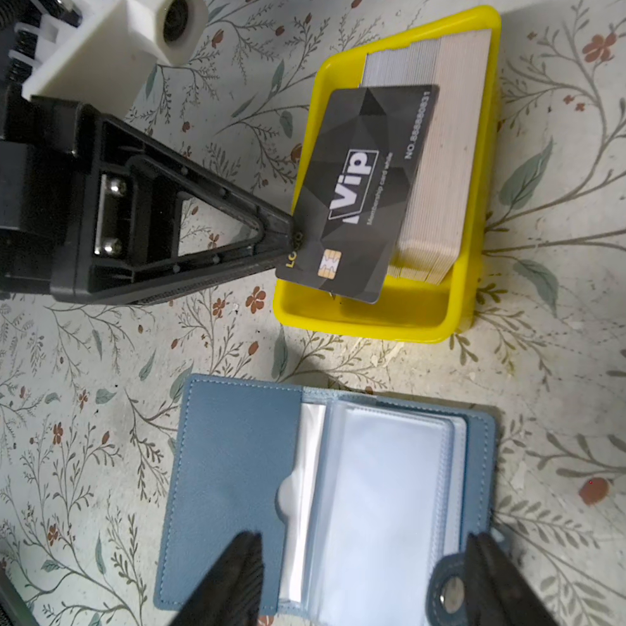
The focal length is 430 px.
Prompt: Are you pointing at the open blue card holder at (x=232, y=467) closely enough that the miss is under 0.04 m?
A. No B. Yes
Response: A

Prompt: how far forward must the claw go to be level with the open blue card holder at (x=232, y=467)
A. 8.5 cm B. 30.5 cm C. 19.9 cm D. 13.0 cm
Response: A

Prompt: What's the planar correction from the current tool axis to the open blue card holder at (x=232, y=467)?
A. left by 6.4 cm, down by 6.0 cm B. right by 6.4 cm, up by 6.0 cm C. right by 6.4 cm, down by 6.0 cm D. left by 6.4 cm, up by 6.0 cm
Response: A

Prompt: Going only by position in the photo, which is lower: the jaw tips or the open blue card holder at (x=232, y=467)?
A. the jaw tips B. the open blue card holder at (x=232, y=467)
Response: A

